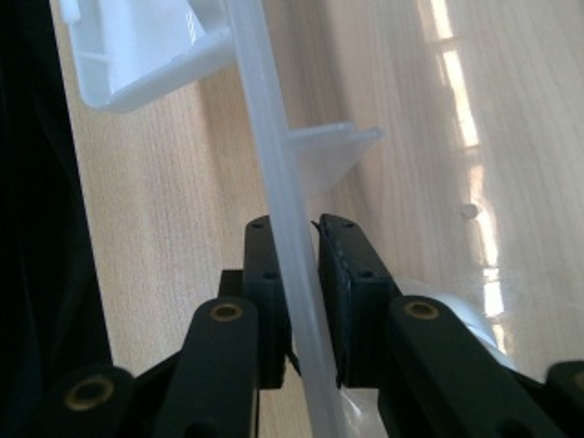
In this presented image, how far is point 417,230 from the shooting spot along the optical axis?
0.545 feet

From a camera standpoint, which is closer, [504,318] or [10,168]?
[504,318]

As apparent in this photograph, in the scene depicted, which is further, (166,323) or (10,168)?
(10,168)

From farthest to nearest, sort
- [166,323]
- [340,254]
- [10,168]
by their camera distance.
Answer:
[10,168] → [166,323] → [340,254]

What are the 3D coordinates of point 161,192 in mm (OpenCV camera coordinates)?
(-56, -11, 166)

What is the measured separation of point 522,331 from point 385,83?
115mm

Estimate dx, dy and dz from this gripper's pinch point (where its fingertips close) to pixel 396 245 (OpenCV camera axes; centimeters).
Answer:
(4.1, 0.4, 5.3)

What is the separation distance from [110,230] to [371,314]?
13.0 centimetres

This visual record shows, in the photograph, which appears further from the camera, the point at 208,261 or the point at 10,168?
the point at 10,168

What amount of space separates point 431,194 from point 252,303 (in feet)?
0.383

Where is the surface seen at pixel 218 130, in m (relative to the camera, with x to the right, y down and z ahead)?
(-0.032, -0.038, 0.167)

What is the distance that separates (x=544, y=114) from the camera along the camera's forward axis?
168 millimetres

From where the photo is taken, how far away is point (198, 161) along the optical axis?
0.166 meters

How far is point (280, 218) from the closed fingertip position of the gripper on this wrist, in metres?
0.056

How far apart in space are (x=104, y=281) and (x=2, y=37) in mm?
159

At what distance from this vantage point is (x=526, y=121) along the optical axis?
168 mm

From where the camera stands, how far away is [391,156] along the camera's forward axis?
0.548 ft

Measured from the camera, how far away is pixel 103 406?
49 mm

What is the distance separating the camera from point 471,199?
167mm

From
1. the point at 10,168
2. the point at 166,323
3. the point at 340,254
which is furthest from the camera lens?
the point at 10,168

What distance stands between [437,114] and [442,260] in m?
0.060

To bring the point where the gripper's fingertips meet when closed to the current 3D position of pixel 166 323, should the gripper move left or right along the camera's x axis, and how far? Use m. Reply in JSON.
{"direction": "left", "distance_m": 0.054}

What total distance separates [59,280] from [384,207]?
0.573 feet

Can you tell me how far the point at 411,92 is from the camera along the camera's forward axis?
6.62 inches

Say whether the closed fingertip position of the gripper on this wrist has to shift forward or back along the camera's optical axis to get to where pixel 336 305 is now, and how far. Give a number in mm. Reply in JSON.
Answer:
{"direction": "back", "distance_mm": 34}

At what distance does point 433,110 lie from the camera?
168 millimetres

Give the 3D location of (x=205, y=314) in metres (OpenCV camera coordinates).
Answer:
(-0.015, 0.016, 0.067)
